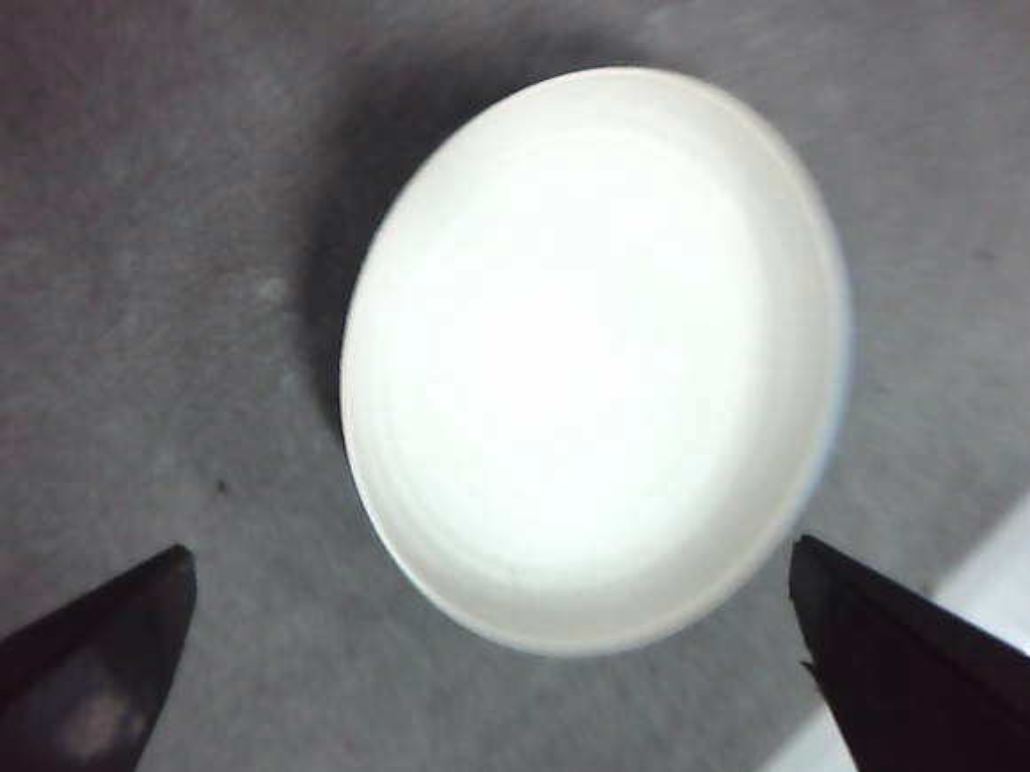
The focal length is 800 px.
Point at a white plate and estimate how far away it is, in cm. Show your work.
Location: (599, 352)
Edge pixels: (594, 70), (594, 653)
Size in pixels = 653 - 70 = 583 px
Real size ~ 20.8 cm
Distance from the camera = focal length * real size / size in pixels = 800 * 20.8 / 583 = 28.5 cm
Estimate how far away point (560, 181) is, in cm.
29.3
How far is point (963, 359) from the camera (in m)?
0.386
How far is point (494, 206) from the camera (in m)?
0.285
